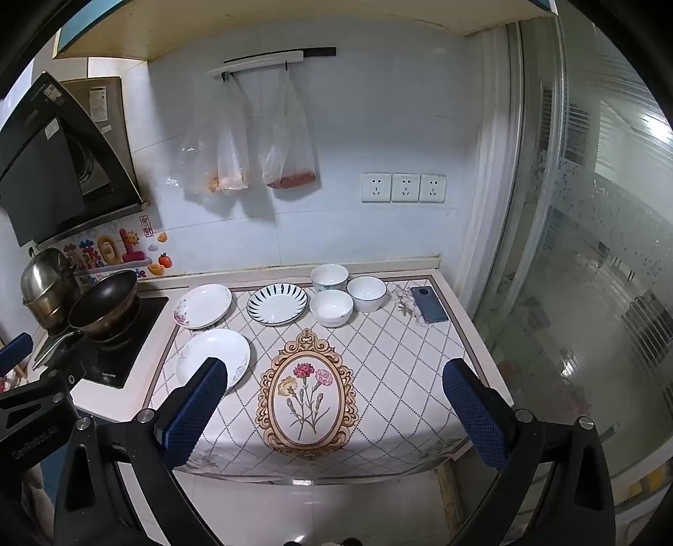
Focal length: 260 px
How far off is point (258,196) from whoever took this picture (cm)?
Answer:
It's roughly 69.1 cm from the lens.
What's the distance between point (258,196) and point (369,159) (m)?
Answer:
I get 0.330 m.
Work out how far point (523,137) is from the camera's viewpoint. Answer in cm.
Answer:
45.6 cm, roughly.
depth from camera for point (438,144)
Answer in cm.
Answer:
Looks like 61.8 cm.
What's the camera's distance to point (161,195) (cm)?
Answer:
64.1 cm or so.
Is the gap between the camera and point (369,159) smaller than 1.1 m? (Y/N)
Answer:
Y
